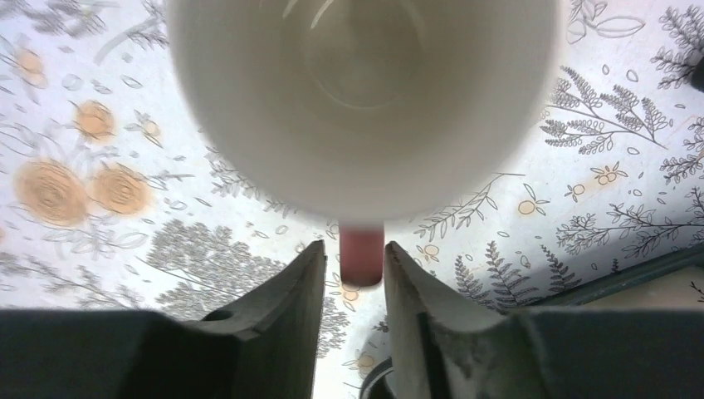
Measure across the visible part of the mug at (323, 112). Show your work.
Actual span ≈ 17.2 cm
Opposite edges: (193, 112), (537, 112)
Span in pixels = 537 - 193 = 344 px
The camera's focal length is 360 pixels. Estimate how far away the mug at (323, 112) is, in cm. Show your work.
Depth = focal length · actual span / span in pixels = 360 · 17.2 / 344 = 18.0 cm
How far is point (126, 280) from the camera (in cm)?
22.2
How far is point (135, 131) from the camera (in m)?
0.187
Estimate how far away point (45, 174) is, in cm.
19.8
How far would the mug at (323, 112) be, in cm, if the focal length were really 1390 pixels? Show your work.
Depth = focal length · actual span / span in pixels = 1390 · 17.2 / 344 = 69.5 cm
